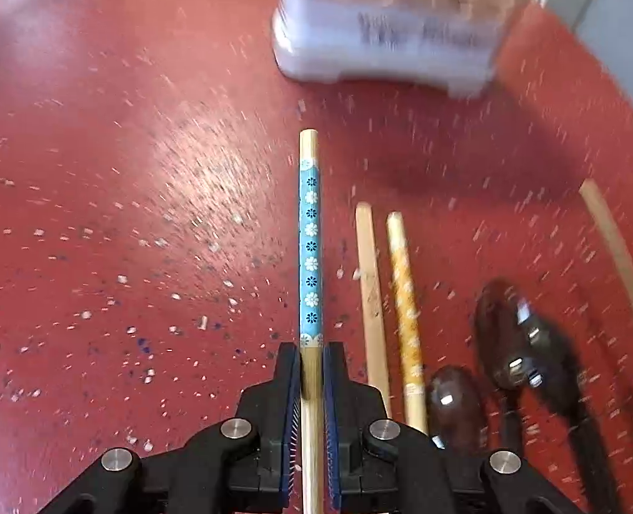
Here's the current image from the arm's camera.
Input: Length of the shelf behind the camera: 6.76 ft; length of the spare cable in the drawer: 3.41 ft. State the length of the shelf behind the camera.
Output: The shelf behind the camera is 6.76 ft long.
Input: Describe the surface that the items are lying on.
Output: A red speckled surface
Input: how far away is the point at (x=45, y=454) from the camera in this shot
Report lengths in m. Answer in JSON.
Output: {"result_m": 0.122}
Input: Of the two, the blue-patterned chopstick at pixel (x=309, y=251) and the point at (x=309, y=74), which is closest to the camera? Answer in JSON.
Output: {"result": "blue-patterned chopstick at pixel (x=309, y=251)"}
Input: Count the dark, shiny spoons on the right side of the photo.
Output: There are three dark, shiny spoons.
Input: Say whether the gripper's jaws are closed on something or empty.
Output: The gripper's jaws are closed on a chopstick with a blue floral pattern.
